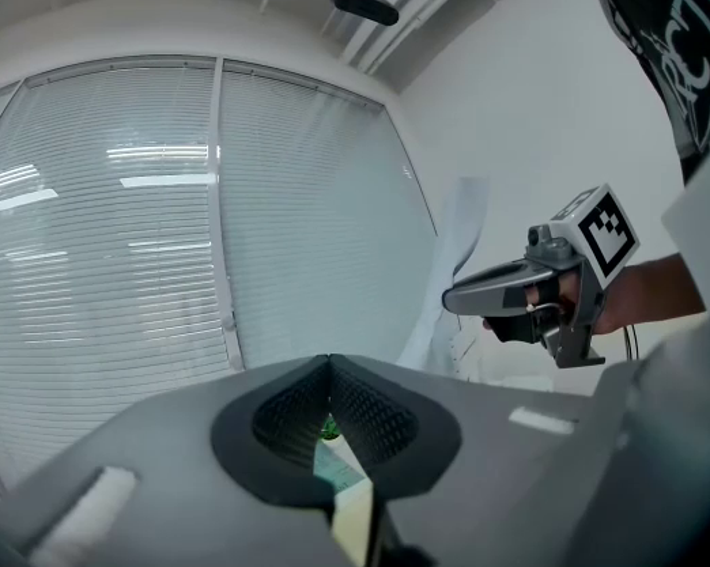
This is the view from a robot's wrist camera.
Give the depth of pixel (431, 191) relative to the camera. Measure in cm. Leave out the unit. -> 116.7
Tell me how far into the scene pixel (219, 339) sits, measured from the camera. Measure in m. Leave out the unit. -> 0.473
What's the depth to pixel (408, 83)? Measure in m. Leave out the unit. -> 1.192
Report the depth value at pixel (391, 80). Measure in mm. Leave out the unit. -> 1278
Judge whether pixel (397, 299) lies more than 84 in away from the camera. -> no
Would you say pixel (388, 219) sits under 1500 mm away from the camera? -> yes
